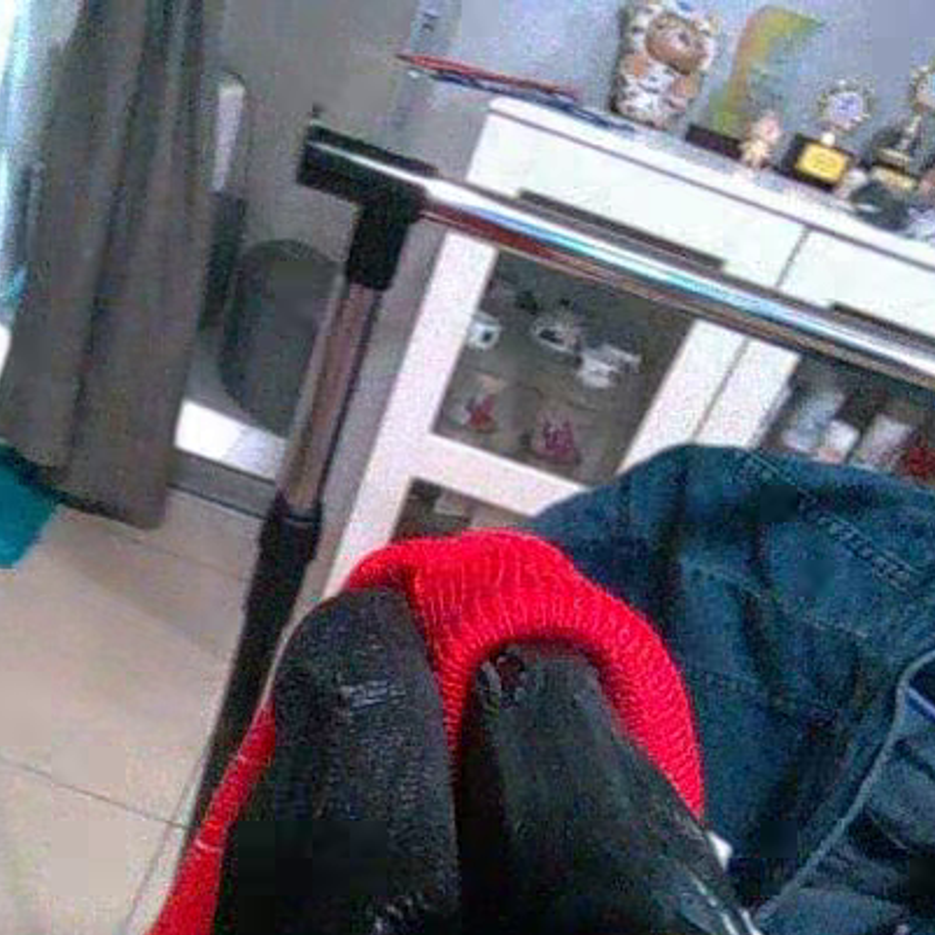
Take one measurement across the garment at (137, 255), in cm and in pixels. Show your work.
Physical size ≈ 23.3 cm
Edges: (33, 237), (203, 267)
Apparent size = √((203 - 33)² + (267 - 237)²) = 173 px
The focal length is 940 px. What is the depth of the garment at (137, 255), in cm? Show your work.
Depth = focal length × physical size / apparent size = 940 × 23.3 / 173 = 126.6 cm
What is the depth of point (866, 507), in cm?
48.3
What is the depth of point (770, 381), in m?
1.05
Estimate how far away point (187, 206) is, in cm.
128.2
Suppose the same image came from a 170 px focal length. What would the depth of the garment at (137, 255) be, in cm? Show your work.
Depth = focal length × physical size / apparent size = 170 × 23.3 / 173 = 22.9 cm
